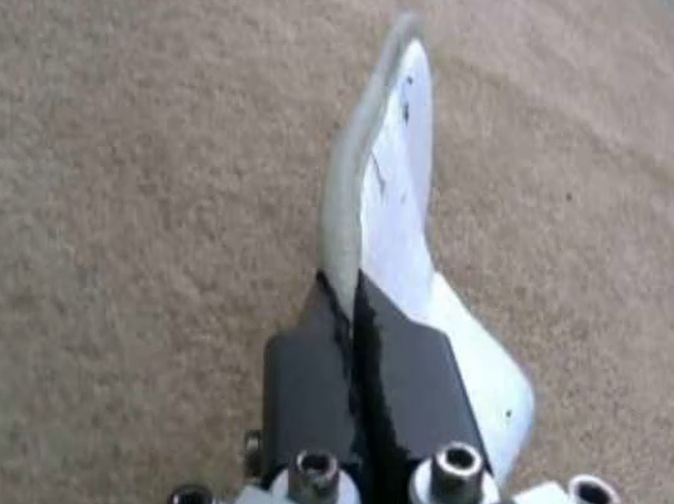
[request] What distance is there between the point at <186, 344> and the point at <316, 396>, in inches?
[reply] roughly 5.2 inches
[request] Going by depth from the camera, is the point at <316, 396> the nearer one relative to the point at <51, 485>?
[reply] yes
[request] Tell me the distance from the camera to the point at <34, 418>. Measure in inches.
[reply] roughly 7.3 inches
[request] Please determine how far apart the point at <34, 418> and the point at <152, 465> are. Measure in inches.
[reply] roughly 1.5 inches
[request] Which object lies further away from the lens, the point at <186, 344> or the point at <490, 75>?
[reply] the point at <490, 75>
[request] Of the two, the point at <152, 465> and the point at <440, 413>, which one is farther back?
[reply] the point at <152, 465>
